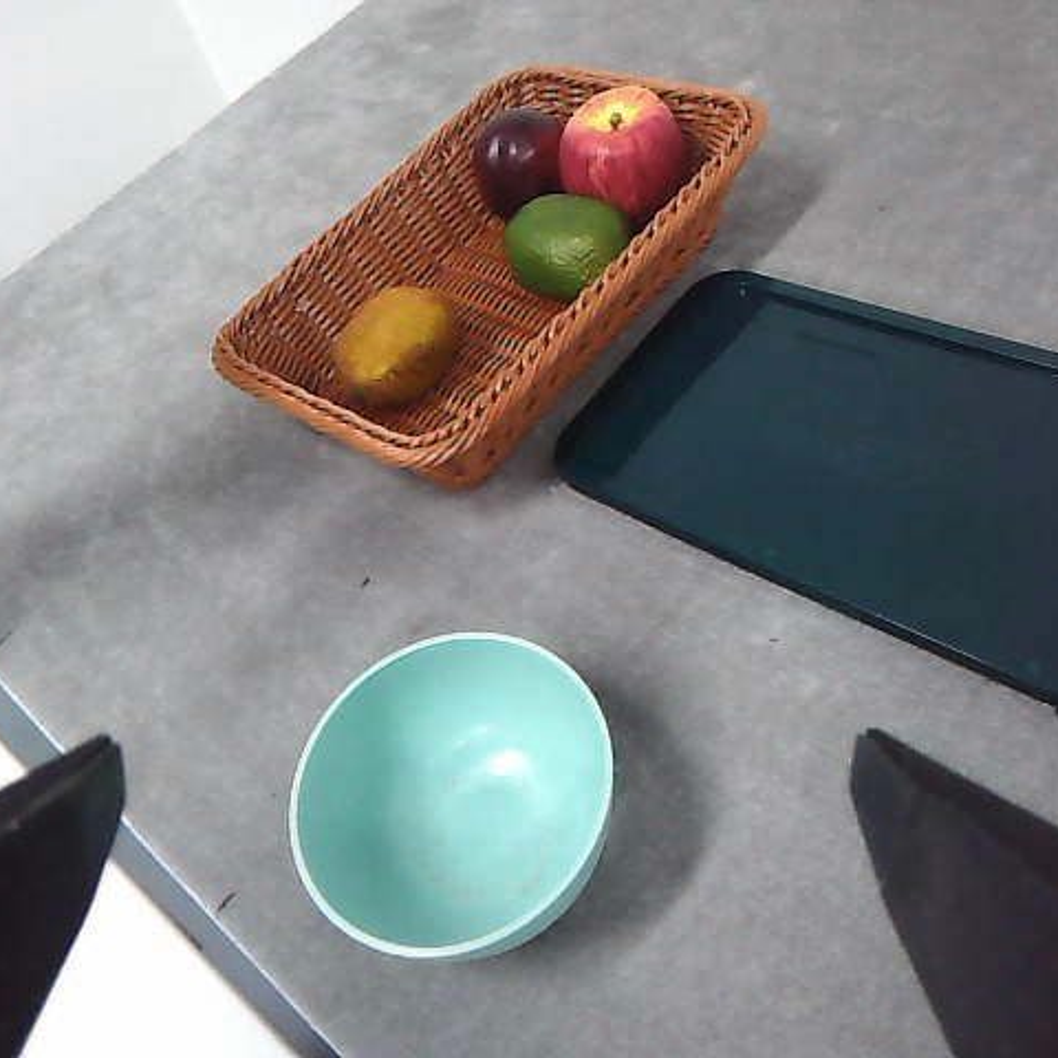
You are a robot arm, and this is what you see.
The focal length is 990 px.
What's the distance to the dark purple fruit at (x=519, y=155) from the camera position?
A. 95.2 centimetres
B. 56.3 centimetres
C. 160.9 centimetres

B

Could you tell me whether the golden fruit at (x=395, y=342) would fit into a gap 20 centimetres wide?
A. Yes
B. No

A

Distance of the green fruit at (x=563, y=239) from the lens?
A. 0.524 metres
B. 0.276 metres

A

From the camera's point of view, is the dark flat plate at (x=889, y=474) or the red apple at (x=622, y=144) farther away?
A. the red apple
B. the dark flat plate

A

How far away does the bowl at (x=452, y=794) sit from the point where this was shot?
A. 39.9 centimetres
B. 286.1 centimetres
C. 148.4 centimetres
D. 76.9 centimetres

A

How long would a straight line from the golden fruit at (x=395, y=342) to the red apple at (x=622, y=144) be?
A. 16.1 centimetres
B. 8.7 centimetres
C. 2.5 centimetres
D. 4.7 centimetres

A

